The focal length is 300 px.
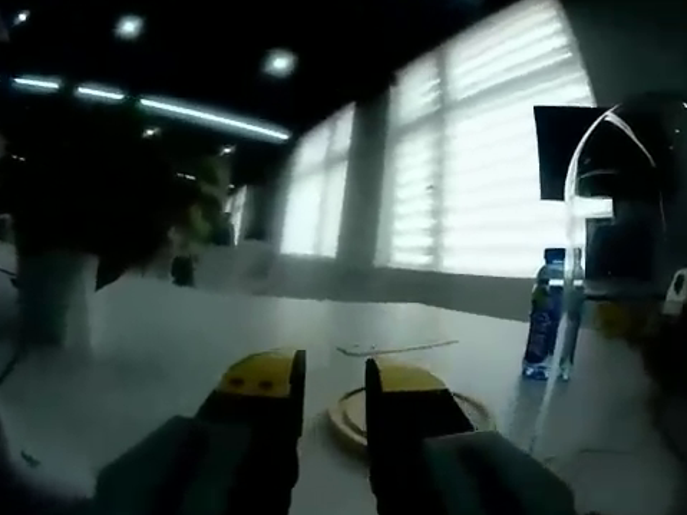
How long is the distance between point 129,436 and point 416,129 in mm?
2506

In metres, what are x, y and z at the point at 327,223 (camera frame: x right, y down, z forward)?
(-0.168, -0.365, 3.201)

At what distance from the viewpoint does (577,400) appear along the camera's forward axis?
0.282 meters

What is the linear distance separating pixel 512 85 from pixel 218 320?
6.628 ft

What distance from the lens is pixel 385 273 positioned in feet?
7.687

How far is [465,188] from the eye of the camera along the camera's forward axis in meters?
1.810

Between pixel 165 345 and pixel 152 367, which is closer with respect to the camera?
pixel 152 367

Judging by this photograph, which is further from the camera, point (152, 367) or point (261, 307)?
point (261, 307)

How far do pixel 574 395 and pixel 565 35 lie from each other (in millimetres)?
1987

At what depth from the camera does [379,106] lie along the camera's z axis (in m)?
2.731

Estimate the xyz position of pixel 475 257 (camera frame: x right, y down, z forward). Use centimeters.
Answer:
(78.8, 1.4, 169.6)

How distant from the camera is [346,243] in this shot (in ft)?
9.356

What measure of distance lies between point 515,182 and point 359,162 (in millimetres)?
1710

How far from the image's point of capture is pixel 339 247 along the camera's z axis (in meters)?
2.932

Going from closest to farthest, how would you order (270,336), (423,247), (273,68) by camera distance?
1. (270,336)
2. (423,247)
3. (273,68)

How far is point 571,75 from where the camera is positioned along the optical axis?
1.111 metres

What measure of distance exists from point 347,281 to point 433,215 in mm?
1052

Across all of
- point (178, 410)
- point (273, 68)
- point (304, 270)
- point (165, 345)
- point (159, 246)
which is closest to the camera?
point (178, 410)

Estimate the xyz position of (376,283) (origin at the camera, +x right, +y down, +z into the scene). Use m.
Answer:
(0.262, 0.208, 2.410)

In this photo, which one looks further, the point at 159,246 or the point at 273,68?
the point at 273,68

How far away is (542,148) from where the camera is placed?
2.914ft

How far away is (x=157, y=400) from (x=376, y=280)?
2228mm

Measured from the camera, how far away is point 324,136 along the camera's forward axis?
11.871 ft
